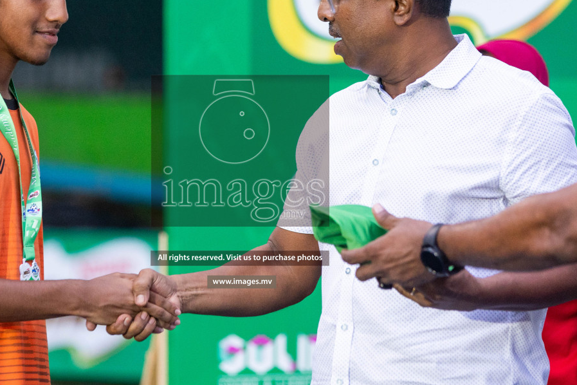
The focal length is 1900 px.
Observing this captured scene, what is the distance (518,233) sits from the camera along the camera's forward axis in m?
3.87

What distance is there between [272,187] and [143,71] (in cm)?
1771

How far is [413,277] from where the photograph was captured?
159 inches

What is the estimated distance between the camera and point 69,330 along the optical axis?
14476 mm

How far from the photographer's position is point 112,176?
1723 cm

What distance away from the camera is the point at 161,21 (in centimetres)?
2522

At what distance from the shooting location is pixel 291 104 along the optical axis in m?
6.98

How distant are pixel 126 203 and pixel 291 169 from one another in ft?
33.3

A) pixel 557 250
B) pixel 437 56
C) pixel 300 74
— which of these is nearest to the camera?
pixel 557 250

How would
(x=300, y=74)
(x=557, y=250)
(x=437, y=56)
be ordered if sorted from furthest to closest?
(x=300, y=74), (x=437, y=56), (x=557, y=250)

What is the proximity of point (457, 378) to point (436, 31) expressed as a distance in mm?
910

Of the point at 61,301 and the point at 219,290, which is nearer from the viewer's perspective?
the point at 61,301

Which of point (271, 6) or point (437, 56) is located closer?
point (437, 56)

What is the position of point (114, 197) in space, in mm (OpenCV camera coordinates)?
(-1556, 49, 16966)

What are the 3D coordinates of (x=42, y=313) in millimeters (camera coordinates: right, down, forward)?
(-544, 269, 4192)

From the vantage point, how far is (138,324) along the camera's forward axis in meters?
5.08

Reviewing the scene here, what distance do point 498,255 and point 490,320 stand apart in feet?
1.43

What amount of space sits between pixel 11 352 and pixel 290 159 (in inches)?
110

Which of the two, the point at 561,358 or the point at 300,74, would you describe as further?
the point at 300,74

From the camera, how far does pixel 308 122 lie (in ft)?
16.7

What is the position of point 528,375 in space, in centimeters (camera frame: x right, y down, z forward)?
(54, 41, 432)

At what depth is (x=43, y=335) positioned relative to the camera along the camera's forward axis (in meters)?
4.58

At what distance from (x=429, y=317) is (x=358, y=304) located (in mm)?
199
